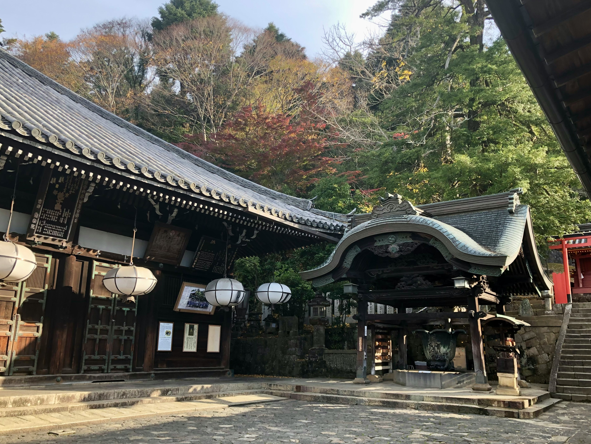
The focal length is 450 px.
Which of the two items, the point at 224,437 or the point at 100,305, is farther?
the point at 100,305

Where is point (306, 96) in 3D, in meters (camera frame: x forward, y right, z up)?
(28.39, 0.68, 7.94)

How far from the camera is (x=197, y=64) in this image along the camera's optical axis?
30093 millimetres

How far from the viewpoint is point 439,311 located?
50.9ft

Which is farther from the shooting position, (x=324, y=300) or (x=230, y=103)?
(x=230, y=103)

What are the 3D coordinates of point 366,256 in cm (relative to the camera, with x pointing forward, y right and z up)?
(1127, 179, -87)

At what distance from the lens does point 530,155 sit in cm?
1532

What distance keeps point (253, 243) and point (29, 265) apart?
22.0 ft

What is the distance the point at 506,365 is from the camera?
30.5 ft

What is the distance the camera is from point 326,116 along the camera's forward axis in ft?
86.2

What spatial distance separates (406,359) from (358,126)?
13685 mm

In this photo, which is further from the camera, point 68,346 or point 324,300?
point 324,300

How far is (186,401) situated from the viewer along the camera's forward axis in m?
9.34

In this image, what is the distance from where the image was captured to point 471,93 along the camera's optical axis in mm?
17199

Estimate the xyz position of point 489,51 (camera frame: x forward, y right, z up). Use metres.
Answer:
(17.52, 7.67, 6.69)

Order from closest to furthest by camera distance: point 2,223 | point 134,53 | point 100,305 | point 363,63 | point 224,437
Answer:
1. point 224,437
2. point 2,223
3. point 100,305
4. point 363,63
5. point 134,53

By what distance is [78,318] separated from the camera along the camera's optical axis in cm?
999

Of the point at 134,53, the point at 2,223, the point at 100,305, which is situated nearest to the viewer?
the point at 2,223

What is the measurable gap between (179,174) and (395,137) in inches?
537

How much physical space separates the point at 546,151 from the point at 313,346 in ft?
35.3

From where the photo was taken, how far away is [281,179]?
83.2 ft

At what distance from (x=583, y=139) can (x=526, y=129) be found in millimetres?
14305

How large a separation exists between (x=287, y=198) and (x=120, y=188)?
7906 mm
